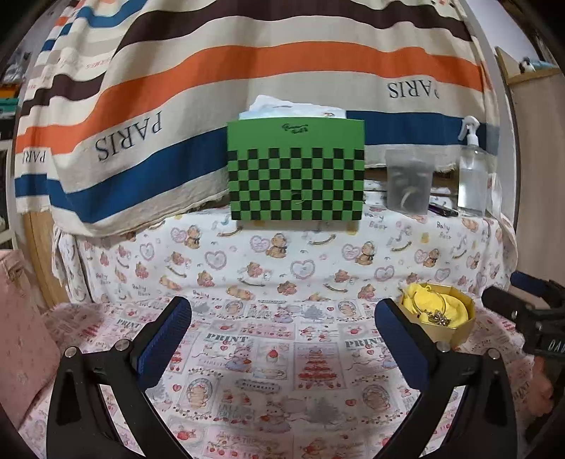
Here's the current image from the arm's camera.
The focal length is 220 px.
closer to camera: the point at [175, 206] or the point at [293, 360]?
The point at [293, 360].

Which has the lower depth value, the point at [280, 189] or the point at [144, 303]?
The point at [280, 189].

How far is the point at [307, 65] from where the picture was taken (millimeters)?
Approximately 290 mm.

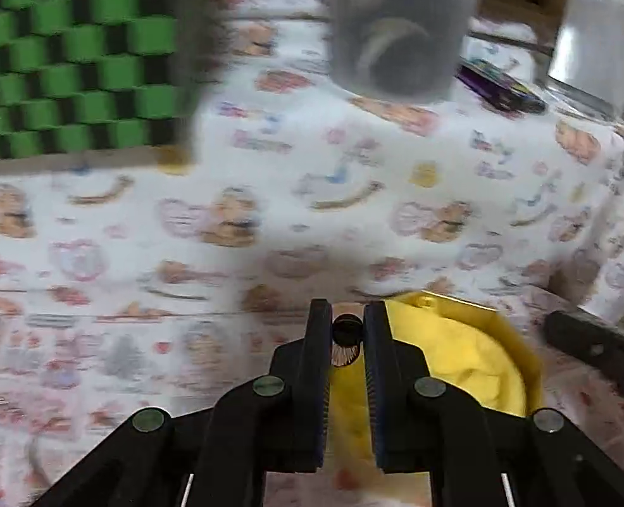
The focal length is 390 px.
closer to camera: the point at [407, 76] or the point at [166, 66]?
The point at [166, 66].

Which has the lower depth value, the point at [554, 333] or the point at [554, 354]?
The point at [554, 333].

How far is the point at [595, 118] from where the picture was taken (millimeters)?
Approximately 216 mm.

